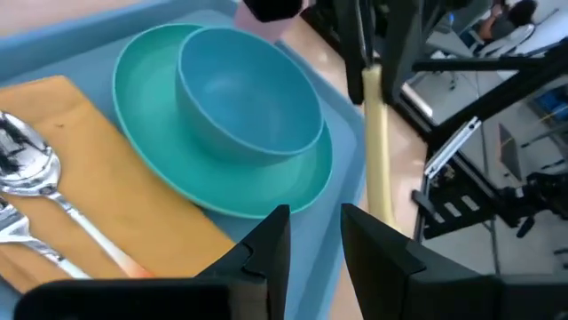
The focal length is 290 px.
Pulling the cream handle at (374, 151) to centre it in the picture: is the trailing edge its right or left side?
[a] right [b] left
a

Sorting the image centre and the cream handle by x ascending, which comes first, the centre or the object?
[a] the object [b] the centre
b

